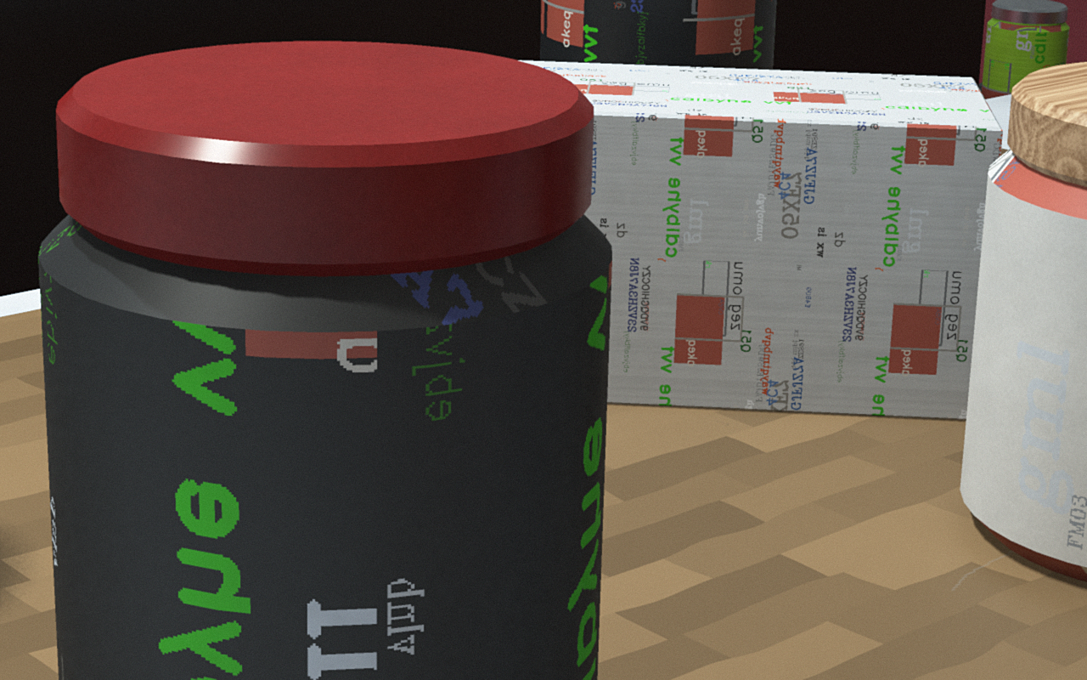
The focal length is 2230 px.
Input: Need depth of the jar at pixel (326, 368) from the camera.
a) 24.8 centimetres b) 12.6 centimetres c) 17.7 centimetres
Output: a
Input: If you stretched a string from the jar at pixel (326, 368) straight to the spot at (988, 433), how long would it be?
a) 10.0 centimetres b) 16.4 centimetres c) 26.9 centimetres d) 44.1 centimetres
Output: c
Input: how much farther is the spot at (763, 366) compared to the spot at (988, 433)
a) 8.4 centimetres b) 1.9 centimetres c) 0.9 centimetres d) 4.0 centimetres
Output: a
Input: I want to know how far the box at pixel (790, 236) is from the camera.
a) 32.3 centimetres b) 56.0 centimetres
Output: b
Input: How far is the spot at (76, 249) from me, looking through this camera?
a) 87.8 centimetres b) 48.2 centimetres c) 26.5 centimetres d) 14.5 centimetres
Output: c
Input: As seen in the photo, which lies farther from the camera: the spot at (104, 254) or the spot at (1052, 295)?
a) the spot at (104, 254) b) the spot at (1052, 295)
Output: b
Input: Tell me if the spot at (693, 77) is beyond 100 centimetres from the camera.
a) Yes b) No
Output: b
